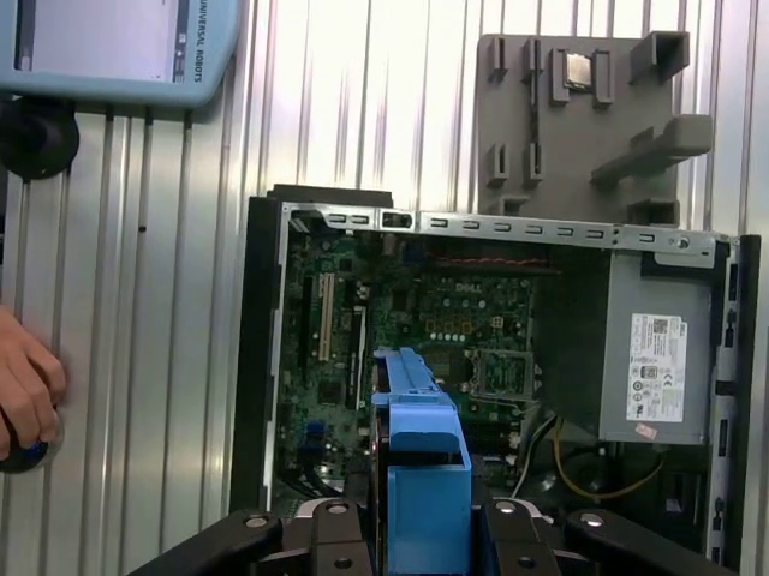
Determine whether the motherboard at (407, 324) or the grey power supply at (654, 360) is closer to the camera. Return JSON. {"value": "grey power supply"}
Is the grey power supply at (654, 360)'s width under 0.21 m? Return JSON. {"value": true}
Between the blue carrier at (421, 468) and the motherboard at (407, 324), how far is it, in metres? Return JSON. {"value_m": 0.360}
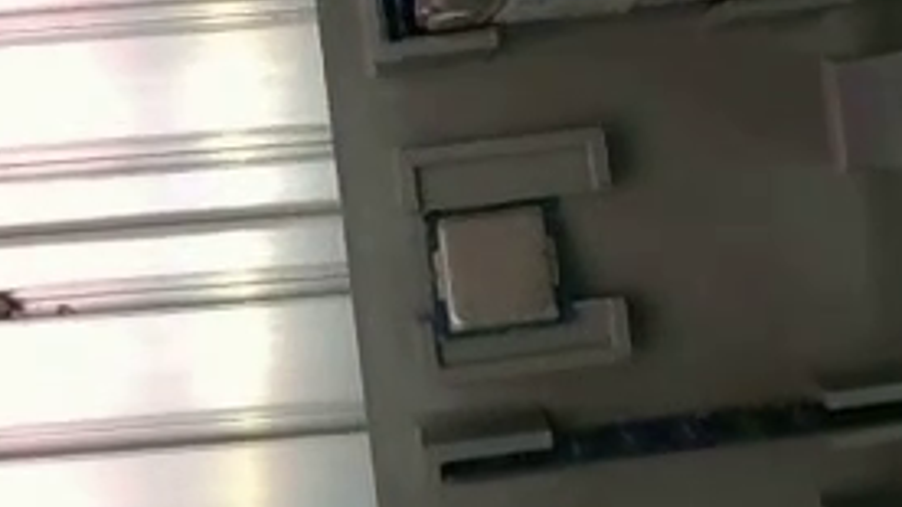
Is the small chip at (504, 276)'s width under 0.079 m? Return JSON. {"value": true}
